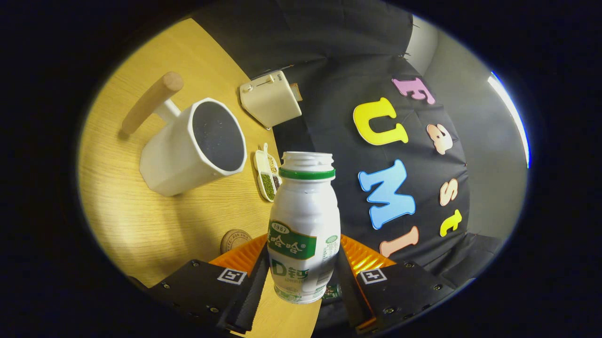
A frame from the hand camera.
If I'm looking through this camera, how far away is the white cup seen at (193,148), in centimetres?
7.4 centimetres
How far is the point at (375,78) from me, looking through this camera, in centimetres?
69.5 centimetres
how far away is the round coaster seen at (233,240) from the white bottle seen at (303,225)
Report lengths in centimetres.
15.7 centimetres
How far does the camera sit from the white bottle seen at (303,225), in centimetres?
9.0 centimetres
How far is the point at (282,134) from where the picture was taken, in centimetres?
75.3 centimetres
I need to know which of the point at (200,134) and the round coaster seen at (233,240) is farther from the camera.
the round coaster seen at (233,240)
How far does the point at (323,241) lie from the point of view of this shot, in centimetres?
9.4 centimetres
